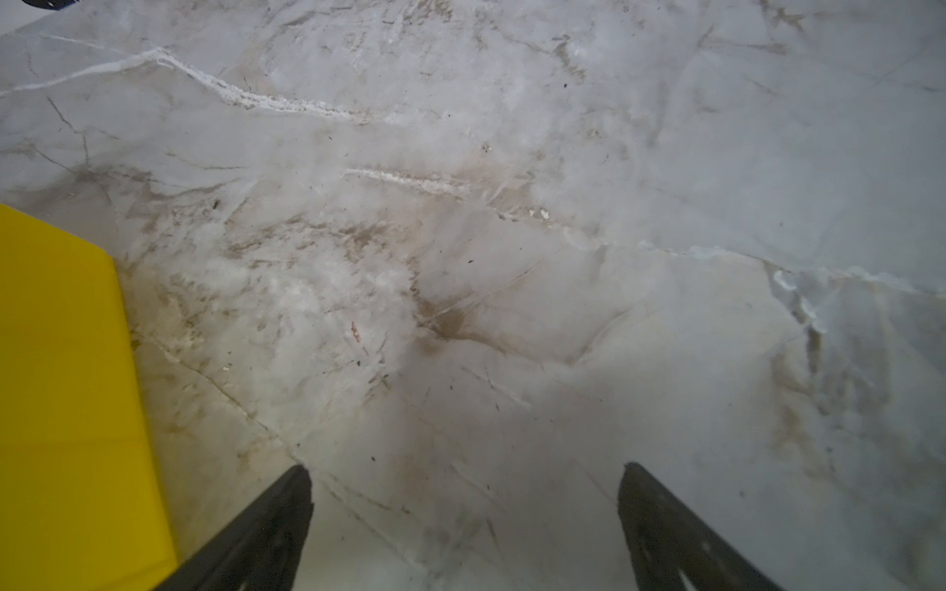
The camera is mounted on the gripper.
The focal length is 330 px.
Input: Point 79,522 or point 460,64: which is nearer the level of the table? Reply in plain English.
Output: Point 460,64 is lower.
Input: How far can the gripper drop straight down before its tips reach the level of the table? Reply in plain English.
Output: I'd estimate 3.0 centimeters.
